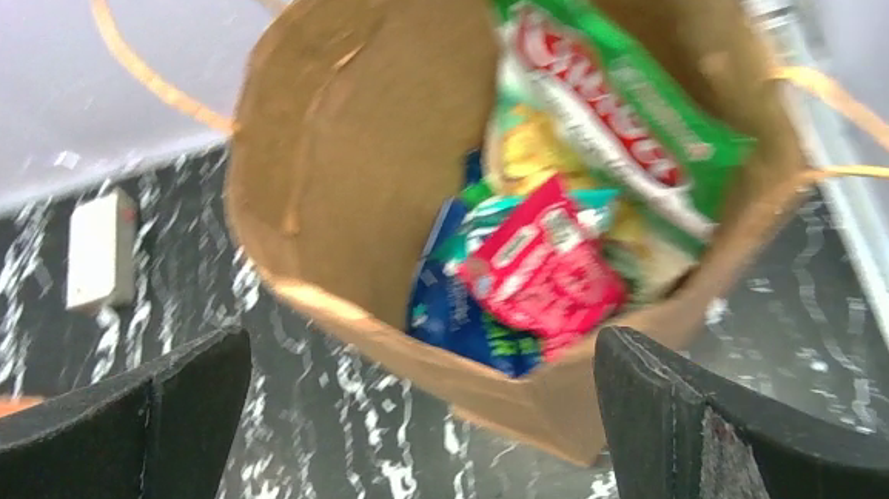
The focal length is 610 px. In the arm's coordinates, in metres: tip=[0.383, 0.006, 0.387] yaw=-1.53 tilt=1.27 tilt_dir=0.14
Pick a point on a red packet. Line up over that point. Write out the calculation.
Red packet: at (538, 274)
Going straight down, the gripper lands at: (495, 391)
Gap right in the picture ≈ 0.004 m
Gap up in the picture ≈ 0.084 m
Picture right, in the arm's axes = (cos(yaw), sin(yaw)) = (cos(-1.53), sin(-1.53)) = (0.041, -0.999)
Picture up, in the arm's axes = (-sin(yaw), cos(yaw)) = (0.999, 0.041)
Move = gap right × picture right + gap up × picture up = 0.004 × (0.041, -0.999) + 0.084 × (0.999, 0.041) = (0.084, -0.001) m
New position = tip + move = (0.383, 0.006) + (0.084, -0.001) = (0.467, 0.005) m
Length of the move = √(0.084² + (-0.001)²) = 0.084 m
Lined up before the move (within 0.02 m)? 0.084 ≥ 0.02, so no
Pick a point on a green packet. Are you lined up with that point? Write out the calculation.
Green packet: at (617, 108)
Going straight down, the gripper lands at: (495, 391)
Gap right in the picture ≈ 0.057 m
Gap up in the picture ≈ 0.143 m
Picture right, in the arm's axes = (cos(yaw), sin(yaw)) = (cos(-1.53), sin(-1.53)) = (0.041, -0.999)
Picture up, in the arm's axes = (-sin(yaw), cos(yaw)) = (0.999, 0.041)
Move = gap right × picture right + gap up × picture up = 0.057 × (0.041, -0.999) + 0.143 × (0.999, 0.041) = (0.145, -0.051) m
New position = tip + move = (0.383, 0.006) + (0.145, -0.051) = (0.528, -0.045) m
Length of the move = √(0.145² + (-0.051)²) = 0.154 m
Lined up (within 0.02 m)? 0.154 ≥ 0.02, so no
